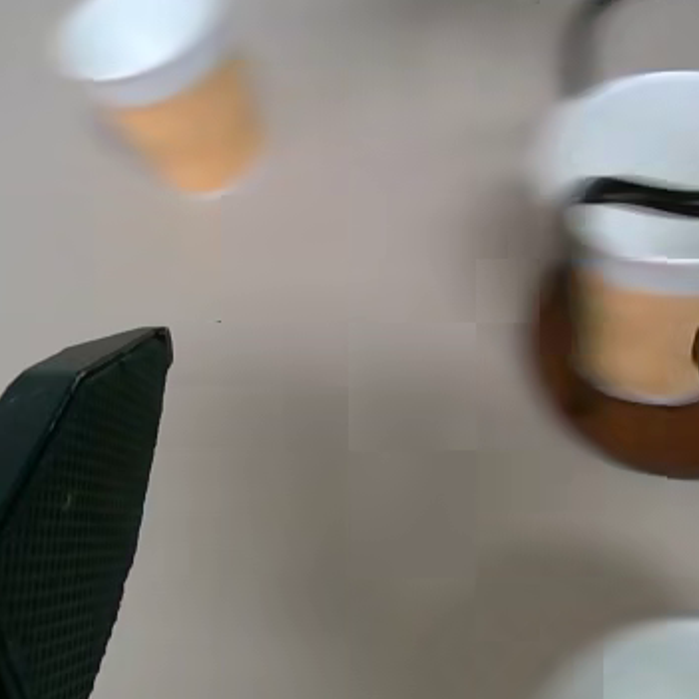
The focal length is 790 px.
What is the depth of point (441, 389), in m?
0.297
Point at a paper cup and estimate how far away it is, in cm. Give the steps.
Location: (156, 62)
Edge pixels: (97, 105), (244, 68)
Span in the image = √((244 - 97)² + (105 - 68)²) = 152 px
True span ≈ 6.6 cm
Distance from the camera = focal length · true span / span in the image = 790 · 6.6 / 152 = 34.3 cm
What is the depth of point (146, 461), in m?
0.092
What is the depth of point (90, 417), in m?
0.075
